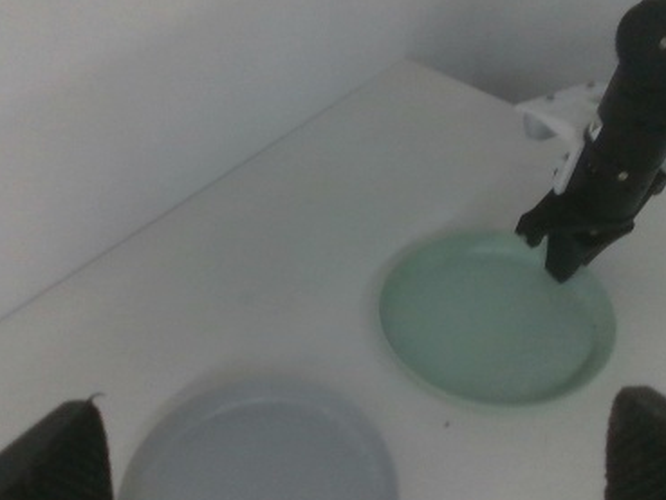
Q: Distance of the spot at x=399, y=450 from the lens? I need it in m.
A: 0.584
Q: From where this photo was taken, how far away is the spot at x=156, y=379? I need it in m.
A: 0.645
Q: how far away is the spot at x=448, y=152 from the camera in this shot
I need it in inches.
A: 32.5
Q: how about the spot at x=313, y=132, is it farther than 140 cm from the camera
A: Nope
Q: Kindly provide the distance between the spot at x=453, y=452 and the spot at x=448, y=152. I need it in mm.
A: 347
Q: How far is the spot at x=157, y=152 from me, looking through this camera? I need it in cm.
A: 73.5
